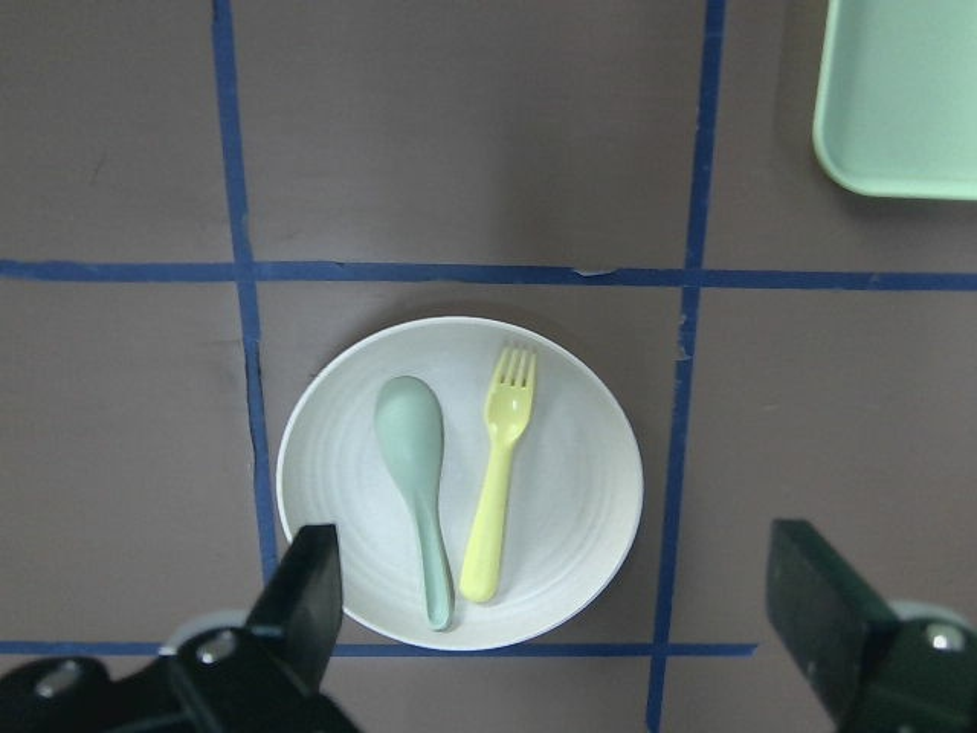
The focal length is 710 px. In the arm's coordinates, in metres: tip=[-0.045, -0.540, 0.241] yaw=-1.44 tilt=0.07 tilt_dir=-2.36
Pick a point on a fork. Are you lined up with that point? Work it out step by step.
Fork: at (513, 377)
Going straight down, the gripper lands at: (514, 331)
Error right in the picture ≈ -0.001 m
Error up in the picture ≈ -0.029 m
Picture right, in the arm's axes = (cos(yaw), sin(yaw)) = (cos(-1.44), sin(-1.44)) = (0.130, -0.991)
Picture up, in the arm's axes = (-sin(yaw), cos(yaw)) = (0.991, 0.130)
Move = error right × picture right + error up × picture up = -0.001 × (0.130, -0.991) + (-0.029) × (0.991, 0.130) = (-0.029, -0.003) m
Target = tip + move = (-0.045, -0.540) + (-0.029, -0.003) = (-0.074, -0.543) m
Length of the move = √((-0.029)² + (-0.003)²) = 0.029 m
Lined up (within 0.02 m)? 0.029 ≥ 0.02, so no
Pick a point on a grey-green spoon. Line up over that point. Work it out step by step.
Grey-green spoon: at (408, 423)
Going straight down, the gripper lands at: (514, 331)
Error right in the picture ≈ -0.058 m
Error up in the picture ≈ -0.050 m
Picture right, in the arm's axes = (cos(yaw), sin(yaw)) = (cos(-1.44), sin(-1.44)) = (0.130, -0.991)
Picture up, in the arm's axes = (-sin(yaw), cos(yaw)) = (0.991, 0.130)
Move = error right × picture right + error up × picture up = -0.058 × (0.130, -0.991) + (-0.050) × (0.991, 0.130) = (-0.057, 0.051) m
Target = tip + move = (-0.045, -0.540) + (-0.057, 0.051) = (-0.102, -0.489) m
Length of the move = √((-0.057)² + 0.051²) = 0.076 m
Already lined up (within 0.02 m)? 0.076 ≥ 0.02, so no
